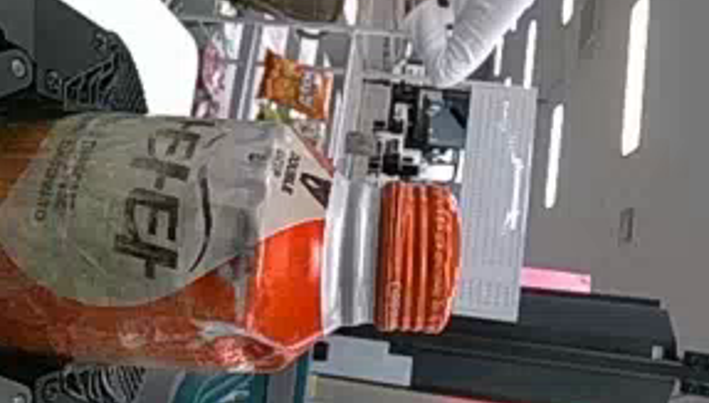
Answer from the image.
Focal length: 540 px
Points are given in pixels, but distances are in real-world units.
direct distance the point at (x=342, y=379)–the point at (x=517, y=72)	650.1 centimeters
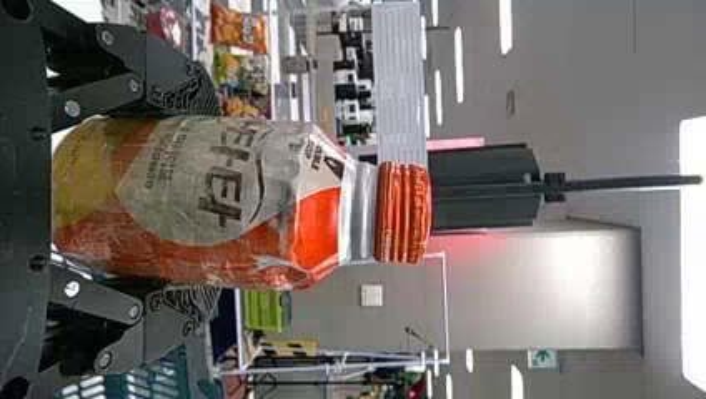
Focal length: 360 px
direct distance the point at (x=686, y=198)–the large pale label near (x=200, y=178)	220.2 centimeters
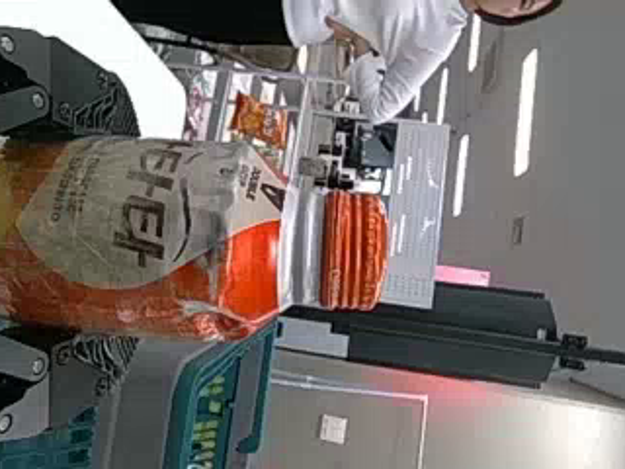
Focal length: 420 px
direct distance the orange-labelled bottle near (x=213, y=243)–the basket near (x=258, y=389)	46.4 centimeters
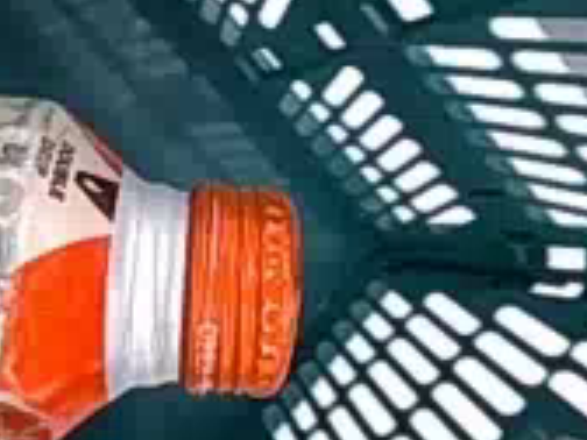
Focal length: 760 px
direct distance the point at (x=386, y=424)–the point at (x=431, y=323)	5.3 centimeters
